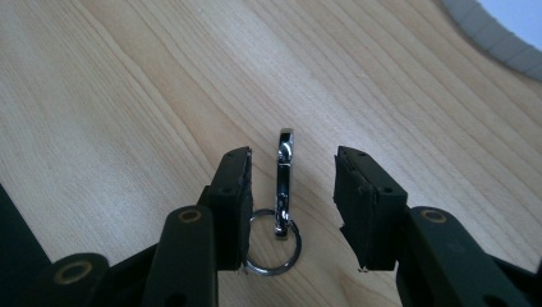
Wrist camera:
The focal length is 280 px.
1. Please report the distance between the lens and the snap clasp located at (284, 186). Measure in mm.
About 96 millimetres
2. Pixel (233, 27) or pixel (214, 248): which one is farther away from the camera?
Pixel (233, 27)
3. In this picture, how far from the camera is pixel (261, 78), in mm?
About 143 millimetres
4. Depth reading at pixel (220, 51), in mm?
About 146 millimetres
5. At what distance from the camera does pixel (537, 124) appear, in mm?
About 134 millimetres
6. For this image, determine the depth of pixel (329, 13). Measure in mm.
About 148 millimetres
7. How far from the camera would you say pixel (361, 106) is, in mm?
About 139 millimetres
